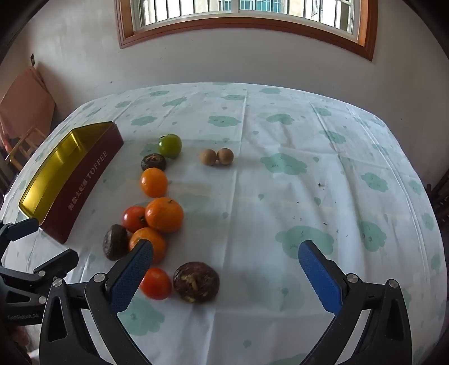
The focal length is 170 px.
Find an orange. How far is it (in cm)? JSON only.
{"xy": [164, 214], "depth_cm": 15.5}
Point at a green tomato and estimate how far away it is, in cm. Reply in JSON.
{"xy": [170, 145], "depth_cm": 23.2}
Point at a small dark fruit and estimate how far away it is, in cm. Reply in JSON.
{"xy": [155, 160], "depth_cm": 22.2}
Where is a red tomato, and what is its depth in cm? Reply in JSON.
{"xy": [156, 283], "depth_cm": 12.3}
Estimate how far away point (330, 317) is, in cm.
11.2
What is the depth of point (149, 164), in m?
0.22
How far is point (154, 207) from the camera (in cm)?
15.6
